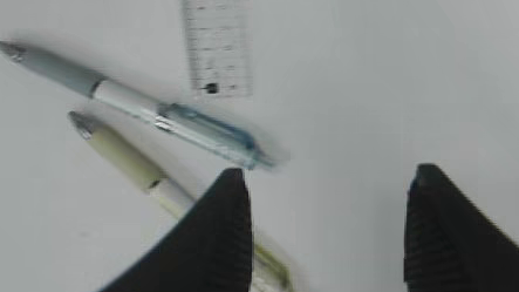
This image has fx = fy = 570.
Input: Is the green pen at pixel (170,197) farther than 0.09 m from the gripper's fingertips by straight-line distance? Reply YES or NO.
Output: YES.
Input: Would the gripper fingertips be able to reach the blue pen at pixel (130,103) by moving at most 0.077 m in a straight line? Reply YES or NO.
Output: NO.
